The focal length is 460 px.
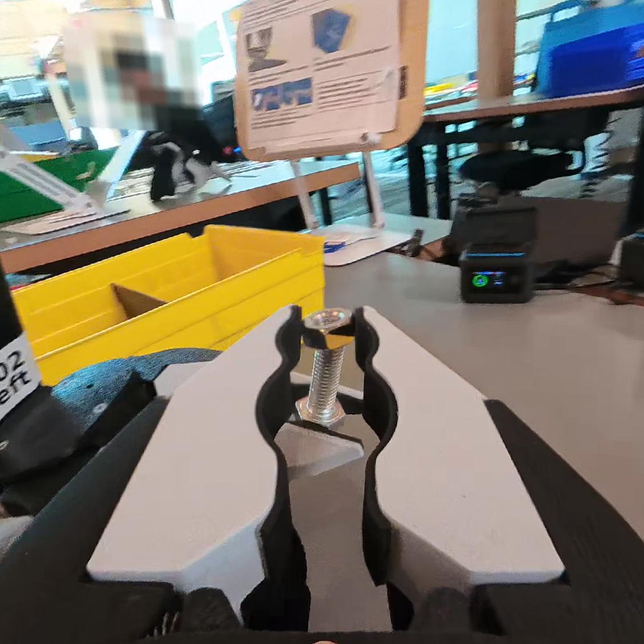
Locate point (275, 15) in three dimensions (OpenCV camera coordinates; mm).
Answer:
(-71, -462, 743)

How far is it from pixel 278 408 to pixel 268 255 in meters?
0.44

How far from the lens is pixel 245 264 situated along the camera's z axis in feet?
1.86

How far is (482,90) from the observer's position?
2.85 meters

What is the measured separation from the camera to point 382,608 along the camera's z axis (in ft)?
0.70

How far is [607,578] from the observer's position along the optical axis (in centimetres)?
6.0

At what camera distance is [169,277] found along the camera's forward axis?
56.9 centimetres

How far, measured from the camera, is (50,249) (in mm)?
682

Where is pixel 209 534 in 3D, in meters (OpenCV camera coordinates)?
(-0.017, 0.032, 0.067)

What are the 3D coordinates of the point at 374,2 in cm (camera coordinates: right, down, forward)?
(7.1, -42.3, 64.9)

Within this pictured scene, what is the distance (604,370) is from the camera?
0.36m

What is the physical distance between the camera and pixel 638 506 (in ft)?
0.79

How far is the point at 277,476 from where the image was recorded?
76 mm
